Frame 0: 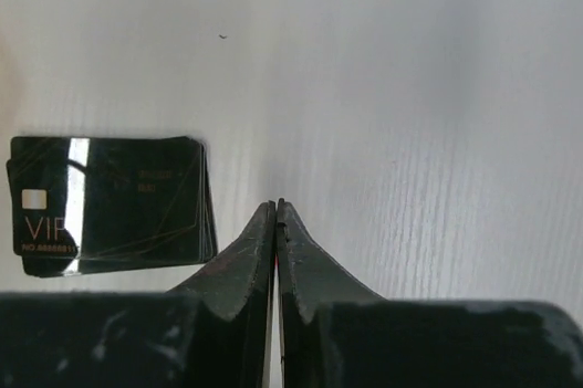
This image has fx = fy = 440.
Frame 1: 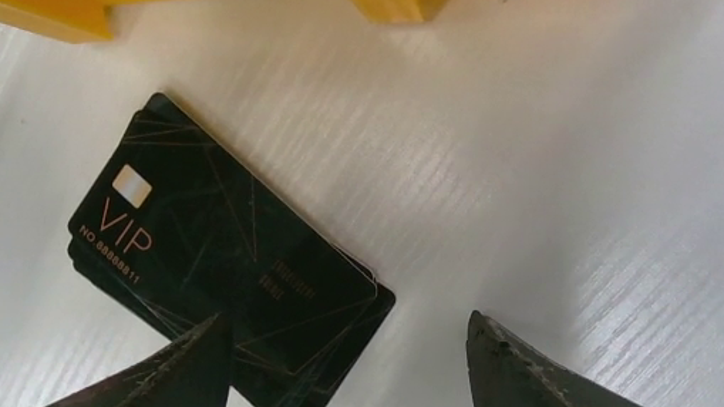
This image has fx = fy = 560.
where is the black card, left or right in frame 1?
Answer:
left
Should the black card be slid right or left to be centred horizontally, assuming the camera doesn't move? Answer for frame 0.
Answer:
right
